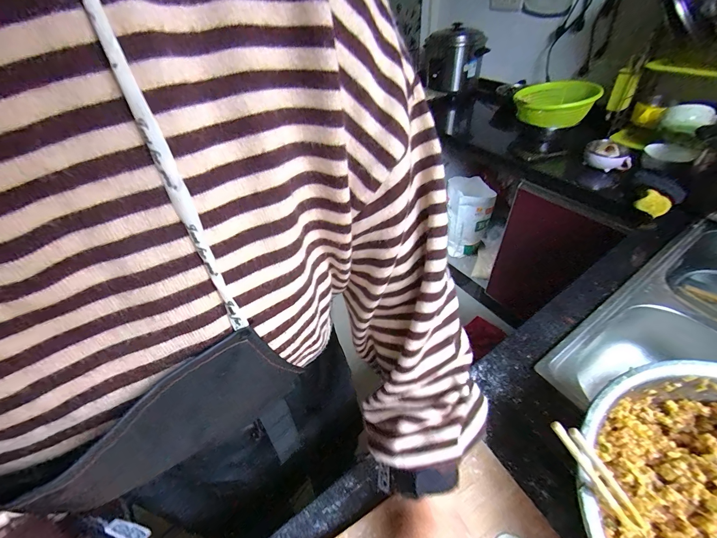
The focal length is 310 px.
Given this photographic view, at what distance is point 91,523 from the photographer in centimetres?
30.2

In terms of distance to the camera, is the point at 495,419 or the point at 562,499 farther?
the point at 495,419

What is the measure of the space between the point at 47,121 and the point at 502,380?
0.572m

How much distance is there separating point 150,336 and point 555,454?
50.0 cm

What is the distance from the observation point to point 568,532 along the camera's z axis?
14.40 inches

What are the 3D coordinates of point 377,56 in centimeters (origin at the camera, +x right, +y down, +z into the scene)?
(1.0, -11.1, 16.4)

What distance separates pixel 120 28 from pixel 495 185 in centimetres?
136.9

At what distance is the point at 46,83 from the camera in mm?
106

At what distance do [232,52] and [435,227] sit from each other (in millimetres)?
162

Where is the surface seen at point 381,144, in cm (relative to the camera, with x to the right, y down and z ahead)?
(1.3, -7.1, 18.0)

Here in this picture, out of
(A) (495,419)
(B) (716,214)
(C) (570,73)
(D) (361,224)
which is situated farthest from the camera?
(C) (570,73)

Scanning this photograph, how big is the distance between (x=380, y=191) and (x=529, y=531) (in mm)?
424

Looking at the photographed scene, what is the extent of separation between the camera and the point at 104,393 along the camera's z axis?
0.156m

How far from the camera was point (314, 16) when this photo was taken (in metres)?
0.135

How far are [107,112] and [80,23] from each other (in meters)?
0.027

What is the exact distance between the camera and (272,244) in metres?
0.171

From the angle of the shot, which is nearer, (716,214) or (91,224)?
(91,224)

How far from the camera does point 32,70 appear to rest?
0.339ft

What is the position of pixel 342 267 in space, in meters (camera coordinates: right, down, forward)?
(-0.012, -0.001, 0.235)

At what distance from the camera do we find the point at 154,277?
14.7cm

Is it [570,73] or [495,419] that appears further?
[570,73]

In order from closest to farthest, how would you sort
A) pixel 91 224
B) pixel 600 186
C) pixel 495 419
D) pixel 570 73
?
pixel 91 224 → pixel 495 419 → pixel 600 186 → pixel 570 73

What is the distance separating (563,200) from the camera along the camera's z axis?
1.011 metres
